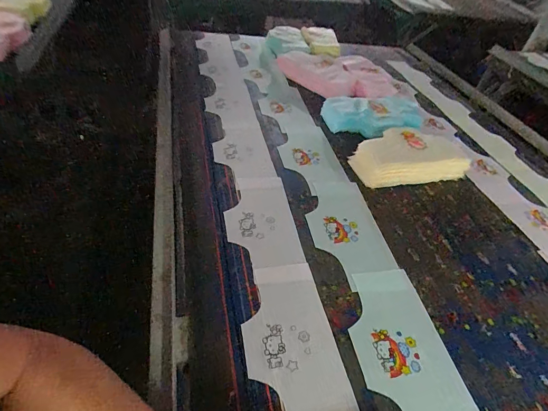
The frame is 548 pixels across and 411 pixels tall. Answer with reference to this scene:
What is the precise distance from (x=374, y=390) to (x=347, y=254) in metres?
0.265

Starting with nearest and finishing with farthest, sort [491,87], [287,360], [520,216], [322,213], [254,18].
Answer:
[287,360] < [322,213] < [520,216] < [491,87] < [254,18]

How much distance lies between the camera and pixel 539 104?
162.7 cm

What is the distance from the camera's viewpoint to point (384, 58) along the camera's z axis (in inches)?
60.18

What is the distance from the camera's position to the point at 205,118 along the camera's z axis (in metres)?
0.994

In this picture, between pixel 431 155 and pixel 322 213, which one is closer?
pixel 322 213

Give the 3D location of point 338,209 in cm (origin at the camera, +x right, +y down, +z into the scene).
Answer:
(15.2, 1.1, 80.6)

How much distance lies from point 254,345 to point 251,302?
75mm

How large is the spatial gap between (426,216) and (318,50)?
82.5 centimetres

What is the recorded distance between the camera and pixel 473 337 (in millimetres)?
620

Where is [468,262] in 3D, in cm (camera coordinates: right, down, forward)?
(42.8, 12.6, 75.0)

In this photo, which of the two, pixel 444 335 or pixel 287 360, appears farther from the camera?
pixel 444 335

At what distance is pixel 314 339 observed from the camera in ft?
1.884

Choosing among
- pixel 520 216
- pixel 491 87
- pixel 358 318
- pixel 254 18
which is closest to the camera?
pixel 358 318

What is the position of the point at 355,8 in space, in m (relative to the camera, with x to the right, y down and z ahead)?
(0.513, -1.236, 2.141)

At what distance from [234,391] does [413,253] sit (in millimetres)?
471

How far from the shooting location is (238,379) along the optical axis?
521mm

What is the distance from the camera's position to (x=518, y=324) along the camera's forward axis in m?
0.658

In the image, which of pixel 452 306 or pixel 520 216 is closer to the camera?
pixel 452 306

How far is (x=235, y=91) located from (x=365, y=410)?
0.970 meters

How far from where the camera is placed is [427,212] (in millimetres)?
844

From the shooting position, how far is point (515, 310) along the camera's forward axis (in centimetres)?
67.9

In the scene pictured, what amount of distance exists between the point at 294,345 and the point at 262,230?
0.256m
